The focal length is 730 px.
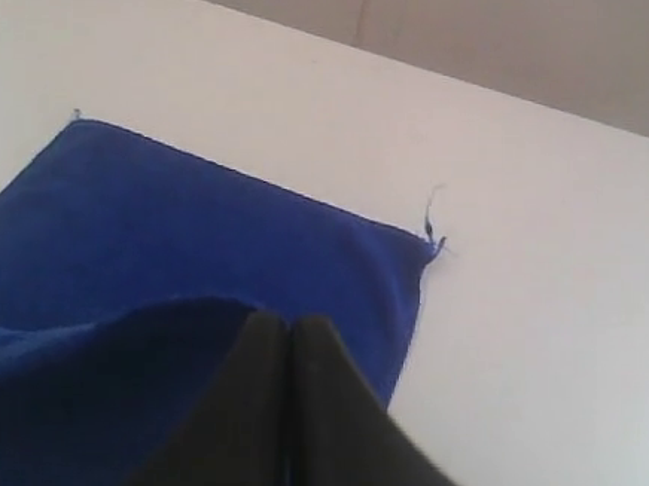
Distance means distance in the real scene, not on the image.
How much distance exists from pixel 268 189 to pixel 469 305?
0.525ft

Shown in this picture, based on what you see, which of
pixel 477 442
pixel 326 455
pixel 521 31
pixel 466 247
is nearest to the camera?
pixel 326 455

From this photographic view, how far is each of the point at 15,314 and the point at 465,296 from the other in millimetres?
280

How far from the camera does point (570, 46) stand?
3.250 feet

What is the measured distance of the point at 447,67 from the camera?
106.8cm

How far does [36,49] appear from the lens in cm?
60.3

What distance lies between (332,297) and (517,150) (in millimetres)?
228

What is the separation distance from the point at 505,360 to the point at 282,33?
36.7cm

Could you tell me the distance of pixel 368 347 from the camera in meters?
0.449

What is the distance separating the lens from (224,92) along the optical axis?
1.966ft

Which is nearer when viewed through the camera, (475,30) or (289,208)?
(289,208)

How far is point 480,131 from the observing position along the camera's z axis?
0.610 metres

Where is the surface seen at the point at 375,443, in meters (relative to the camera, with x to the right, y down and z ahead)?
(0.005, 0.022, 0.082)

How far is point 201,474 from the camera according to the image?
0.074 metres

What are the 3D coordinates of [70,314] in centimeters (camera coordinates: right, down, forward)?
(-15.0, 4.2, 43.3)

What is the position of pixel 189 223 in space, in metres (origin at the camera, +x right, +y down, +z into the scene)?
(-0.091, -0.013, 0.493)

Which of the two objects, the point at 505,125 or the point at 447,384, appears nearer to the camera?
the point at 447,384

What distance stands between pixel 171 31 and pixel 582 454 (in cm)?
47.0

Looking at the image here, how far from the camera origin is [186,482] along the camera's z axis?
0.238 ft

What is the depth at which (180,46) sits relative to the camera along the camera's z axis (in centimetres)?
63.4

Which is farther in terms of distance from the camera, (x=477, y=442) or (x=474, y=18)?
(x=474, y=18)

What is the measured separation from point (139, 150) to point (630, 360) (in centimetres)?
36.0

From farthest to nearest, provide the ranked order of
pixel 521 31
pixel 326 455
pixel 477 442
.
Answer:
pixel 521 31 > pixel 477 442 > pixel 326 455
